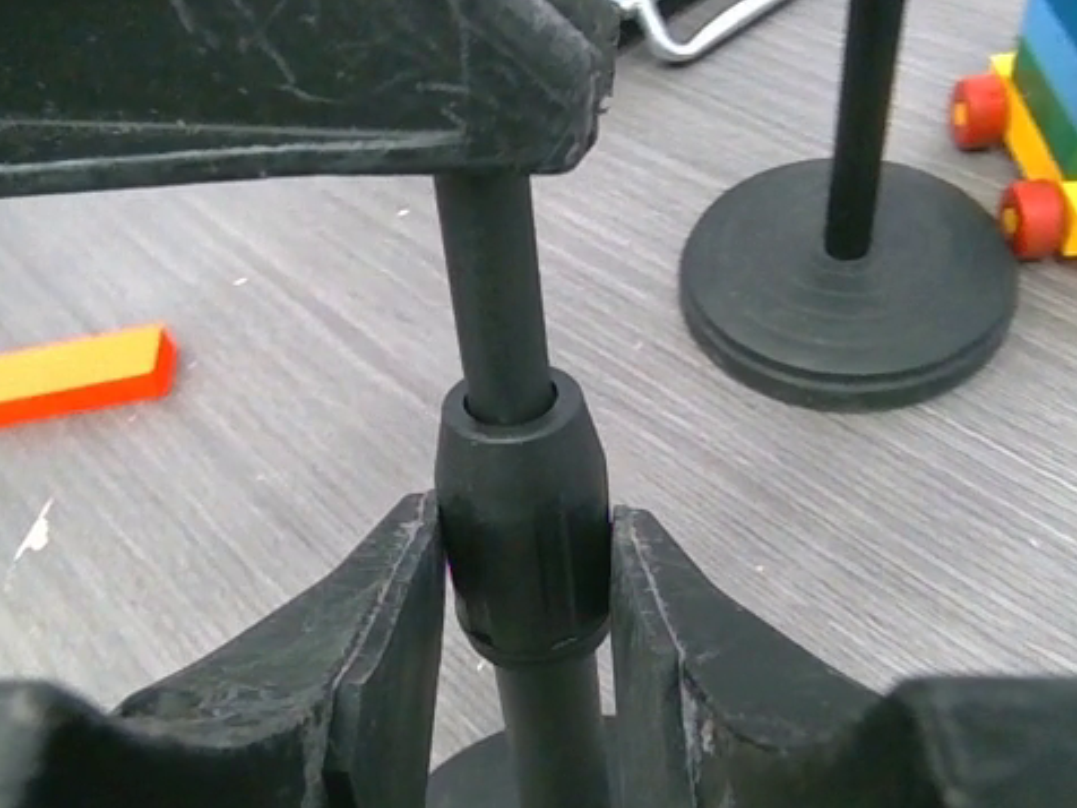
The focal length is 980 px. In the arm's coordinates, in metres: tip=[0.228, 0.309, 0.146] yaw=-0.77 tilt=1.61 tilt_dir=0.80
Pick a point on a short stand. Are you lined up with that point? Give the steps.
Short stand: at (847, 272)
Going straight down, the gripper lands at: (524, 528)
Error right in the image ≈ 0.089 m
Error up in the image ≈ 0.166 m
Image right, in the arm's axes = (cos(yaw), sin(yaw)) = (cos(-0.77), sin(-0.77)) = (0.718, -0.696)
Image up, in the arm's axes = (-sin(yaw), cos(yaw)) = (0.696, 0.718)
Move = error right × image right + error up × image up = 0.089 × (0.718, -0.696) + 0.166 × (0.696, 0.718) = (0.179, 0.057) m
New position = tip + move = (0.228, 0.309) + (0.179, 0.057) = (0.407, 0.366) m
Distance to move = √(0.179² + 0.057²) = 0.188 m
Lined up (within 0.02 m)? 0.188 ≥ 0.02, so no
